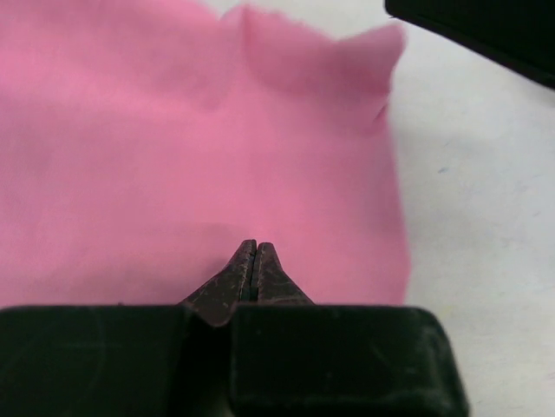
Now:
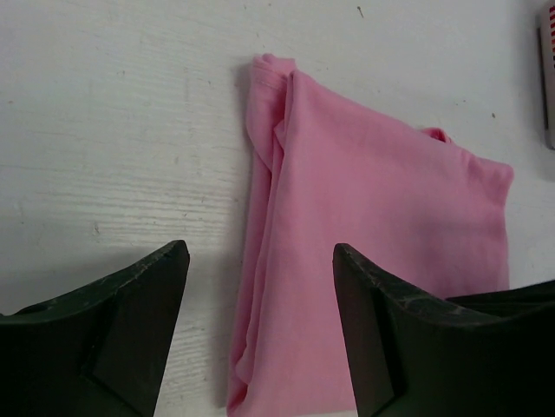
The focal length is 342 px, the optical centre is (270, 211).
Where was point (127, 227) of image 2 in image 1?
out of view
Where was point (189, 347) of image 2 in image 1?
out of view
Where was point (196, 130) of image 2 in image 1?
out of view
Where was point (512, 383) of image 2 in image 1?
on the gripper
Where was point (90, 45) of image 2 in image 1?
out of view
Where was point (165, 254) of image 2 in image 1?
on the gripper
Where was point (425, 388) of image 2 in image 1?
on the gripper
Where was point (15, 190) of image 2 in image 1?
out of view
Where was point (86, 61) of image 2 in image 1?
out of view
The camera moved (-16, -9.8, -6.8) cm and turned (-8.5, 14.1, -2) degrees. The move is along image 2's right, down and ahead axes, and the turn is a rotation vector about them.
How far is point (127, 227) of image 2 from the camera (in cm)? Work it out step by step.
Same point in image 1: out of view, so can't triangulate
Depth ≈ 17.7 cm
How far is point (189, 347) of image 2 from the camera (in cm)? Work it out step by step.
Same point in image 1: out of view, so can't triangulate
Depth ≈ 18.9 cm
